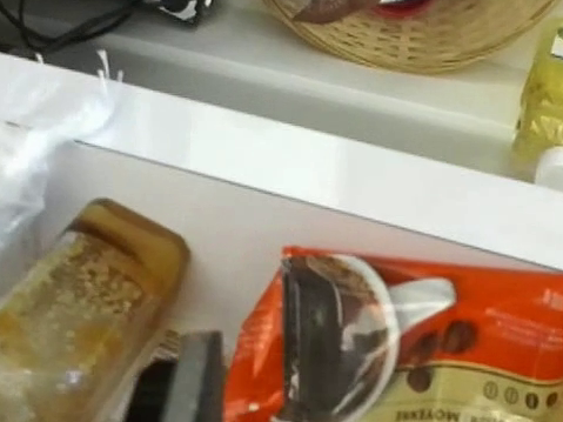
Looking through the camera, pixel x=480, y=158 is about 63.2 cm away.
Measured point to point, pixel x=542, y=104 and pixel x=480, y=158 are 6.4 cm apart.
As far as I can tell, pixel x=528, y=107 is 58.3 cm from the camera.
Pixel x=542, y=104 is farther from the camera than pixel x=442, y=347 by 36.2 cm.
The camera is separated from pixel x=127, y=323 by 26.3 cm.
Pixel x=60, y=6 is at a depth of 74.5 cm.
